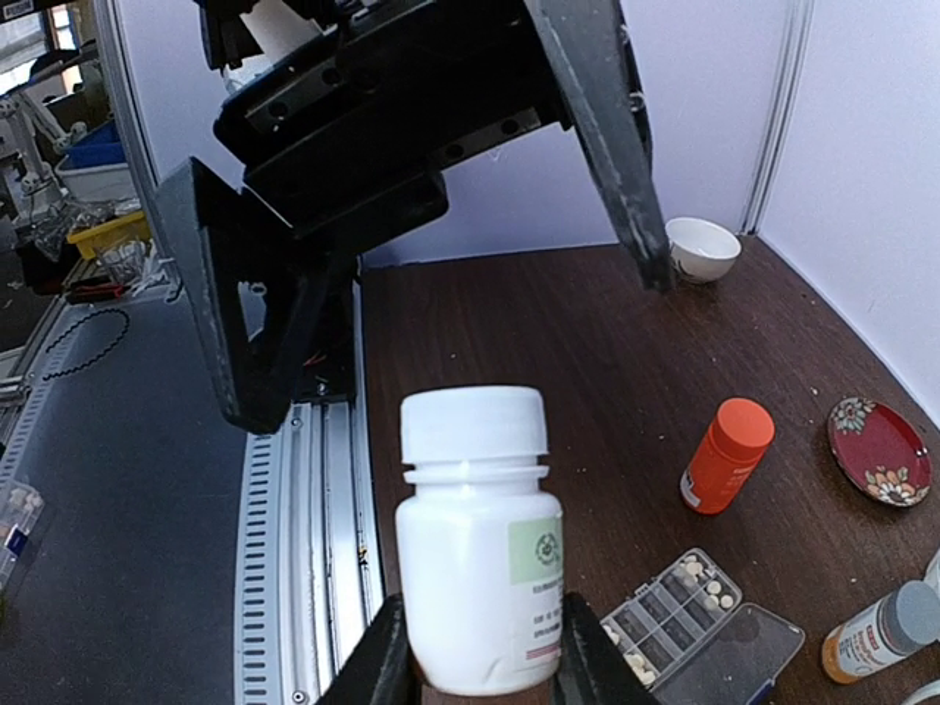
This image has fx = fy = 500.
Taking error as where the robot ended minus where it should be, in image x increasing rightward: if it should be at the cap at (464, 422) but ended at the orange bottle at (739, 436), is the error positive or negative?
positive
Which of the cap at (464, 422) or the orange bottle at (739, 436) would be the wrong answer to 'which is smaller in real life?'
the orange bottle
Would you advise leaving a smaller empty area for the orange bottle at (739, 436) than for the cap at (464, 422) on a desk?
no
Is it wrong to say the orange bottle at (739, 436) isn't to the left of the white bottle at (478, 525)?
no
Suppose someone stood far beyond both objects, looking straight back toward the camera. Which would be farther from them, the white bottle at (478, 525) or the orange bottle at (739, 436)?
the white bottle
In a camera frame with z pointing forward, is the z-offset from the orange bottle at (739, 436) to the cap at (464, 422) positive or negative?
negative
